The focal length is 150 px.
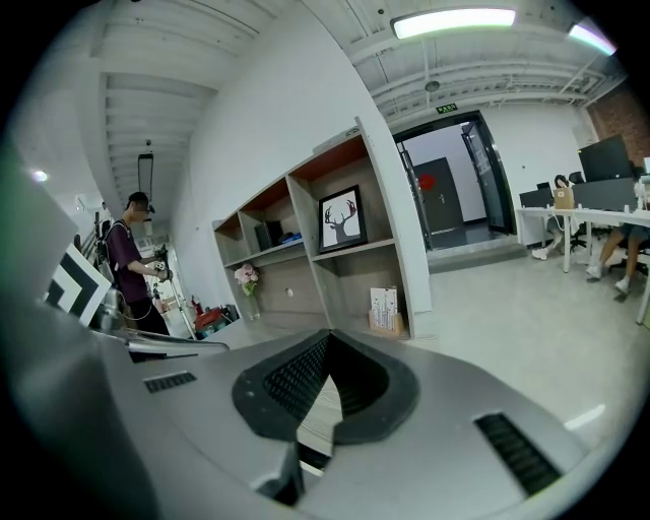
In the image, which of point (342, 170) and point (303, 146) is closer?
point (342, 170)

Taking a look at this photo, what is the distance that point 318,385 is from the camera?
3.34 inches

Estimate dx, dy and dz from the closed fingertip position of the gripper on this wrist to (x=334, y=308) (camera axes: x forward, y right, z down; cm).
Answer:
(40.7, 2.2, 12.9)

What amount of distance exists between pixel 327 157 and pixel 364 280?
0.419m

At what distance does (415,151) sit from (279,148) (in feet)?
14.123

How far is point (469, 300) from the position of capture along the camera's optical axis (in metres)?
1.297

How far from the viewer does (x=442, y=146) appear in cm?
281.7

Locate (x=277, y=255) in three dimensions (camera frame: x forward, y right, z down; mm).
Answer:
(691, -245, -1)

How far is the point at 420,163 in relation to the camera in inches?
139.00

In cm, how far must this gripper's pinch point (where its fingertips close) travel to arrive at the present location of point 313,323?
55.1

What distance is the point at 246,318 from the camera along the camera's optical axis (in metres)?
0.793

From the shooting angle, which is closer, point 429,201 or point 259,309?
point 259,309

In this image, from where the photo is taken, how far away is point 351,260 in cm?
54.4

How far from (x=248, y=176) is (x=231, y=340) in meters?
0.857

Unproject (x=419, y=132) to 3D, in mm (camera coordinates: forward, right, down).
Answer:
(2166, 1676, -2309)

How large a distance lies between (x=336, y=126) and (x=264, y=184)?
43.8 cm

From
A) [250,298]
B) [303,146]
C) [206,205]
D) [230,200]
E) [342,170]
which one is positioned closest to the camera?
[342,170]

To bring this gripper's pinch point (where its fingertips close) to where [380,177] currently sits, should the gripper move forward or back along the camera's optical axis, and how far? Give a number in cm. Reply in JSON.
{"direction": "forward", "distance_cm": 21.1}

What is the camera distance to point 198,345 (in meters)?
0.096

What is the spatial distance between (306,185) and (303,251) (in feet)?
0.839

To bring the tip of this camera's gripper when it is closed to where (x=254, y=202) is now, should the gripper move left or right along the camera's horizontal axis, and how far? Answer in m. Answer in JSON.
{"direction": "left", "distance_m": 0.301}

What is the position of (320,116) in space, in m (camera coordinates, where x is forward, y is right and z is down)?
(0.468, -0.038, -0.536)

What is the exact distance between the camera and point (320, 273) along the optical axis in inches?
19.05

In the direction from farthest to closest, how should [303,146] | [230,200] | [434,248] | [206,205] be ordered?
[434,248]
[206,205]
[230,200]
[303,146]

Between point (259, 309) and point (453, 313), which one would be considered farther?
point (453, 313)

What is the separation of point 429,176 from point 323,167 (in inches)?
187.63

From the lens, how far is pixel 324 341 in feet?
0.309
